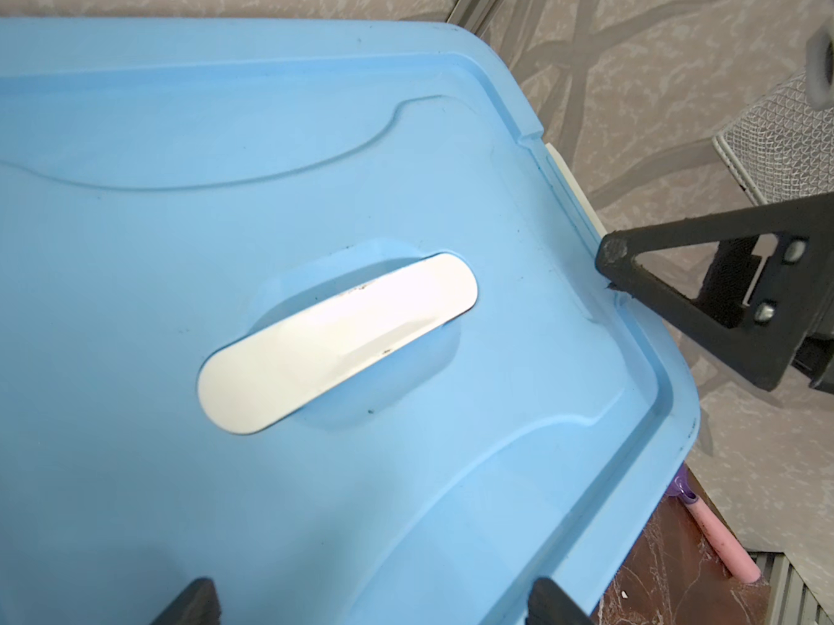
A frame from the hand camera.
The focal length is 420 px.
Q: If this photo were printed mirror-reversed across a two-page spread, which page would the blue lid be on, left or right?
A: right
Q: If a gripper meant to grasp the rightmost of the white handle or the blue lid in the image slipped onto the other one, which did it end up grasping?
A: the blue lid
